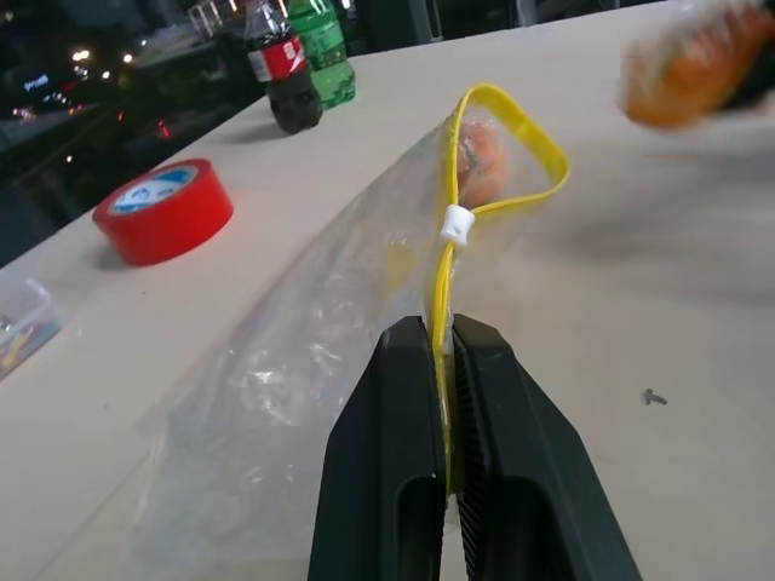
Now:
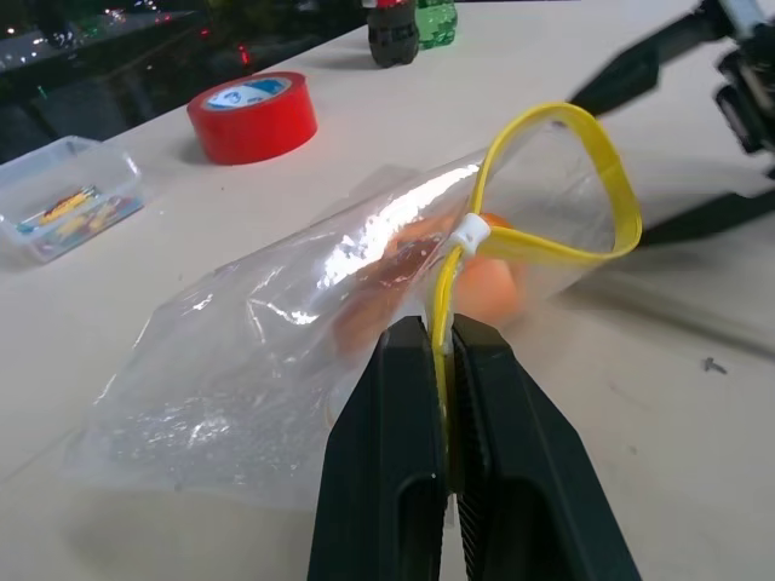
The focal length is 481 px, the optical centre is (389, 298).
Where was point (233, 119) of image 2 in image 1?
[144, 218]
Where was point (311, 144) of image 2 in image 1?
[230, 227]
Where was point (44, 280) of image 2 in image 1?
out of view
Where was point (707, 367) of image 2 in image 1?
[648, 400]
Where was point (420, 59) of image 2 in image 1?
[326, 119]
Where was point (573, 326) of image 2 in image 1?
hidden
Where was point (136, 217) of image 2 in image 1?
[54, 342]
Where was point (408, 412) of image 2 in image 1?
on the gripper
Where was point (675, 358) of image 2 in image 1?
[618, 396]
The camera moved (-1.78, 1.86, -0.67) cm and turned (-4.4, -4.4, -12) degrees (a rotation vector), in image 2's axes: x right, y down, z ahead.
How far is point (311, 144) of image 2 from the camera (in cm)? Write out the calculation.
Match in image 1: (230, 227)
Lens distortion: small
With the camera's turn undone = (230, 227) rotated by (4.4, 4.4, 12) degrees = (289, 163)
Shift in x = 289 - 311 = -22 px
Pixels from centre = 289 - 389 = -100 px
Depth = (focal length · move right - pixels from centre · move ahead) / shift = (481 · (-1.78) - (-100) · (-0.67)) / (-22) = (-856.18 - 67) / (-22) = -923.18 / (-22) = 42.0 cm
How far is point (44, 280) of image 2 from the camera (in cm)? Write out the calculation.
Match in image 1: out of view, so can't triangulate
Depth by eye ≈ 30.6 cm
